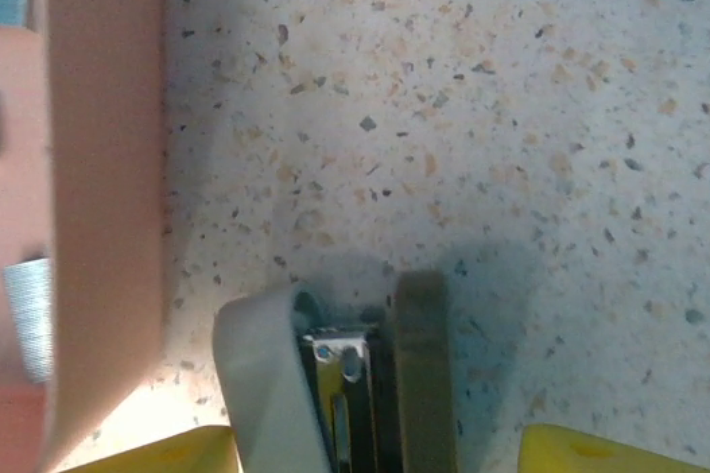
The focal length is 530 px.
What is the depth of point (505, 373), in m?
0.107
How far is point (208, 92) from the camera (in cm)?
11.0
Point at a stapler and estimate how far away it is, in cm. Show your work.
Pixel: (341, 407)
Endpoints: (236, 435), (453, 421)
Size in pixels = sqrt((453 - 236)^2 + (435 - 421)^2) = 217 px
True size: about 3.7 cm
Depth = focal length * true size / size in pixels = 530 * 3.7 / 217 = 9.0 cm
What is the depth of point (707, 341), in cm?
10.2
